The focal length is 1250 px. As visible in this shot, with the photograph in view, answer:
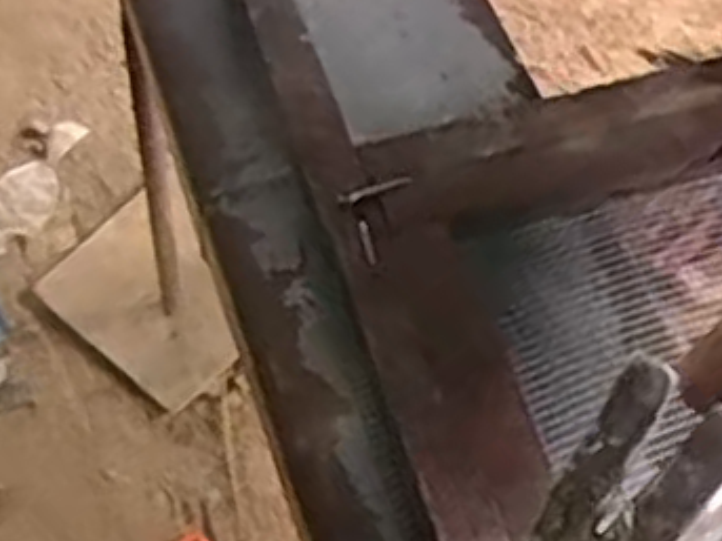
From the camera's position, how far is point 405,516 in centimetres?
41.8

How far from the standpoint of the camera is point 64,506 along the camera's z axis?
33.06 inches

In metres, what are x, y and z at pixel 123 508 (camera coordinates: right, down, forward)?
(-0.161, 0.161, 0.839)

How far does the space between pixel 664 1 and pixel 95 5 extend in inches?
19.87

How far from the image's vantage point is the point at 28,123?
1045 mm

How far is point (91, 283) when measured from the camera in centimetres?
93.2

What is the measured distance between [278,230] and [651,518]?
24.2cm

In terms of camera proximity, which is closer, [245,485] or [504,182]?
[504,182]

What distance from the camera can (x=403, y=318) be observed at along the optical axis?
17.08 inches

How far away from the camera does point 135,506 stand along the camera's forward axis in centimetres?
83.9

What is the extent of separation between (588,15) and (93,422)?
561 mm

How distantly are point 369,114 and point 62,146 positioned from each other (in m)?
0.56

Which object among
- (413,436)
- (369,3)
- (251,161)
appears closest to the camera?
(413,436)

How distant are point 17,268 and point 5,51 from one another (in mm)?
228

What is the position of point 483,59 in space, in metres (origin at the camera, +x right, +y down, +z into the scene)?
(0.051, -0.089, 0.538)

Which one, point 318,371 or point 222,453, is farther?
point 222,453

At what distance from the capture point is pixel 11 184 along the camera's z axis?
3.239 feet

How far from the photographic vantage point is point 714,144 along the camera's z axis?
479 mm

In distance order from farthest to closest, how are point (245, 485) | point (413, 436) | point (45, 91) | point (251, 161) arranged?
point (45, 91), point (245, 485), point (251, 161), point (413, 436)

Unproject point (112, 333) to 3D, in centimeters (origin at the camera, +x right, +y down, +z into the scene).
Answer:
(-18.3, 4.7, 91.3)

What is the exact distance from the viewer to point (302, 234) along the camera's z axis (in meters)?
0.48

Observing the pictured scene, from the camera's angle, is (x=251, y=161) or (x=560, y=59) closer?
(x=251, y=161)
